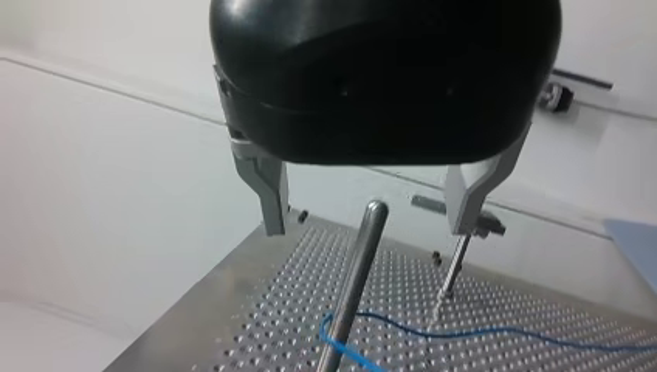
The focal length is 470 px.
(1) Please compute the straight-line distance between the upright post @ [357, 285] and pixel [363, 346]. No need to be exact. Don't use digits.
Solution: seven inches
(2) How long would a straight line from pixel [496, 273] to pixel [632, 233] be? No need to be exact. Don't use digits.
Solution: twenty-four inches
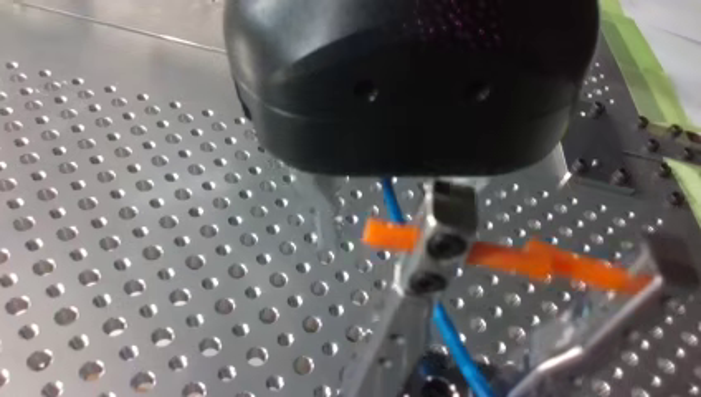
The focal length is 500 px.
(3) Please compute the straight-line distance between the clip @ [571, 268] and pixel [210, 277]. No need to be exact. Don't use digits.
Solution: eight inches
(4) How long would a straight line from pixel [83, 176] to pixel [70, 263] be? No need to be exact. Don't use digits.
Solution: two inches
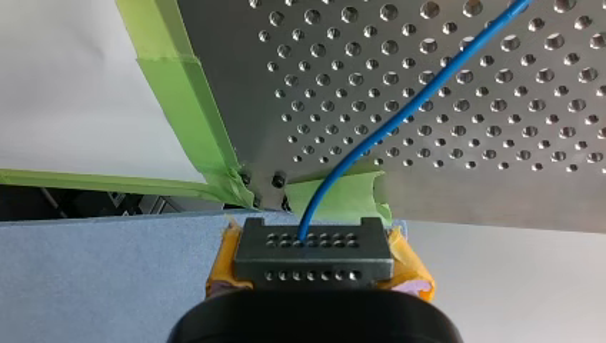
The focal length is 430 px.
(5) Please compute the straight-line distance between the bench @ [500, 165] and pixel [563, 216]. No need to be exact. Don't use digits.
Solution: three inches
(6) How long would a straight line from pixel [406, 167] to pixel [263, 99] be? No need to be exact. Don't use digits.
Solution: four inches
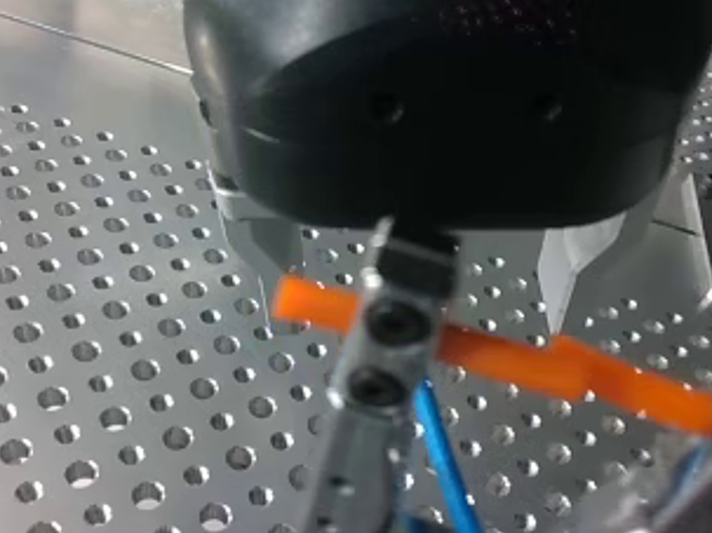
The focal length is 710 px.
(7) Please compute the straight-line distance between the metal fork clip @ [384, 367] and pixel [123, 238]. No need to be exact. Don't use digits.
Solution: ten inches
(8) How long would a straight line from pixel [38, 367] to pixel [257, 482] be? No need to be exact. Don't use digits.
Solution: three inches
